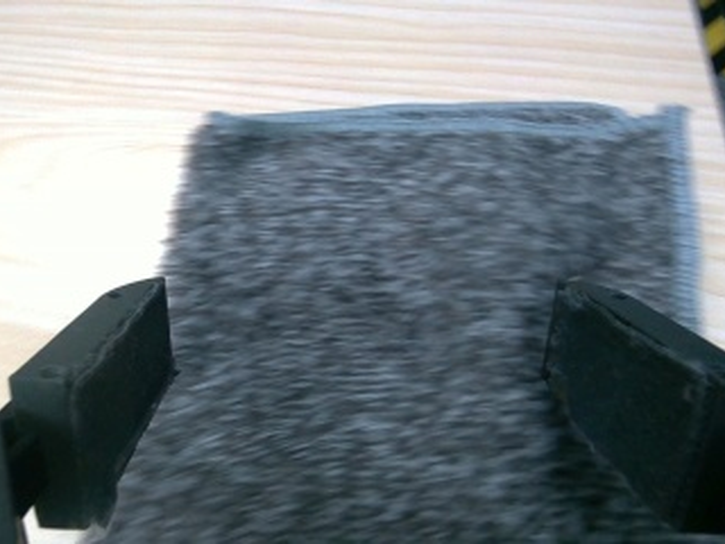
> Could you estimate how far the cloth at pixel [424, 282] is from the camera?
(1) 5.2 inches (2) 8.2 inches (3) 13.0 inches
1
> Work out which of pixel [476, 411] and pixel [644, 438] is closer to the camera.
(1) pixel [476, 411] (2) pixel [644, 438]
2
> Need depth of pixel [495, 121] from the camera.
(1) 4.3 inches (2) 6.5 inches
2
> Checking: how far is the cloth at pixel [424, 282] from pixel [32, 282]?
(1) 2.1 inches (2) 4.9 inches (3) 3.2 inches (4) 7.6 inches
2
